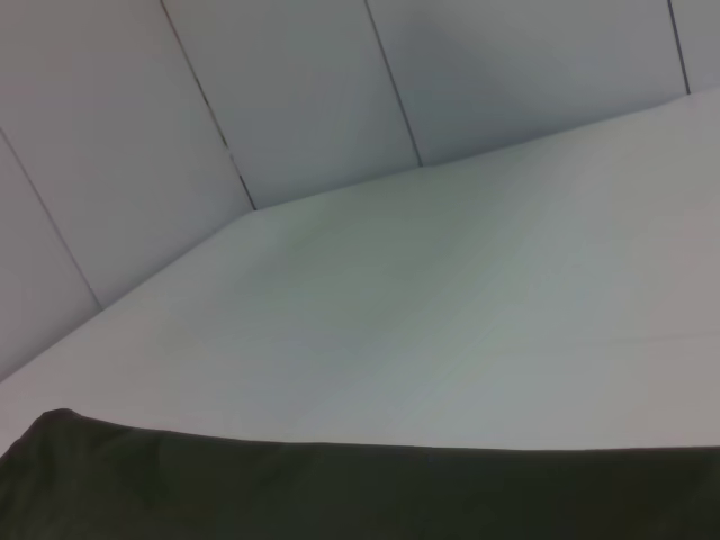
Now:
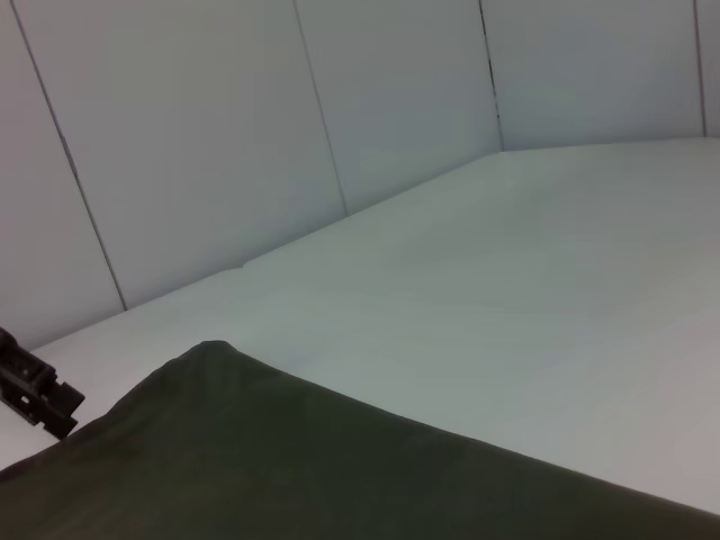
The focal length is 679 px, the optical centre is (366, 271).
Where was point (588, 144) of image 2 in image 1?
[328, 189]
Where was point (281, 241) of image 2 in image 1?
[27, 355]
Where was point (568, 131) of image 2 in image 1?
[307, 180]
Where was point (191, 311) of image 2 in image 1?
out of view
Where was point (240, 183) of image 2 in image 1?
out of view
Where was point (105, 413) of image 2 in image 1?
out of view
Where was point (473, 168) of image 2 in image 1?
[226, 232]
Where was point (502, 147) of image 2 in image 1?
[252, 206]
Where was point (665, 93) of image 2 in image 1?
[379, 133]
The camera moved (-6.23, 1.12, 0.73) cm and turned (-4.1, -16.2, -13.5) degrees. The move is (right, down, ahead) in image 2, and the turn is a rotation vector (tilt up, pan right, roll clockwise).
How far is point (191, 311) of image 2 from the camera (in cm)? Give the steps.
Match in image 1: out of view, so can't triangulate
Estimated depth ≈ 82.3 cm
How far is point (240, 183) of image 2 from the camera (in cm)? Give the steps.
Match in image 1: out of view, so can't triangulate
Estimated depth ≈ 99.7 cm
